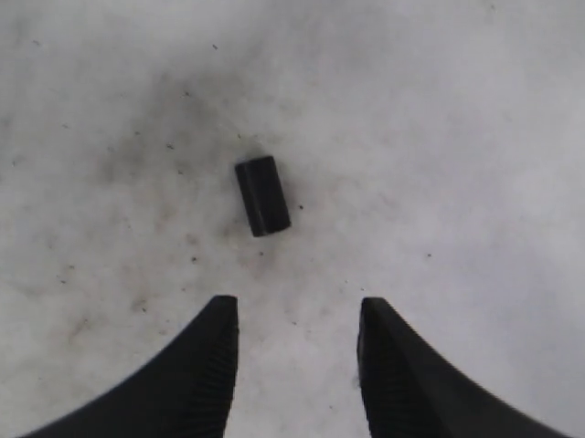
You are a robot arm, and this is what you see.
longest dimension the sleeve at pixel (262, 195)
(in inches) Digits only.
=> 1.3
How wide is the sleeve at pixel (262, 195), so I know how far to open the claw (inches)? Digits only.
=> 0.7
